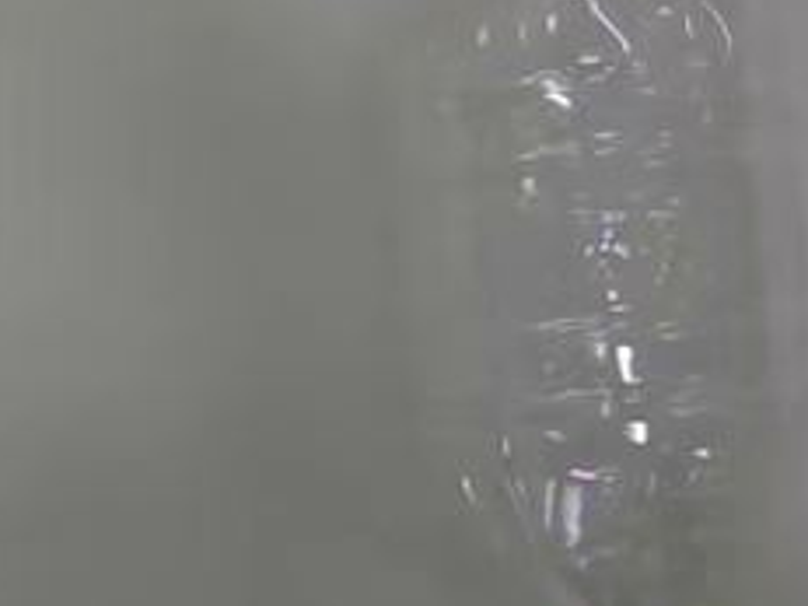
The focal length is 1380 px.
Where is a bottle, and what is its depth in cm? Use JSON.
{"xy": [596, 331], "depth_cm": 22.6}
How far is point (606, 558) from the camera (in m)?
0.23
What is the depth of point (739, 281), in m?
0.24
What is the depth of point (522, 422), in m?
0.23
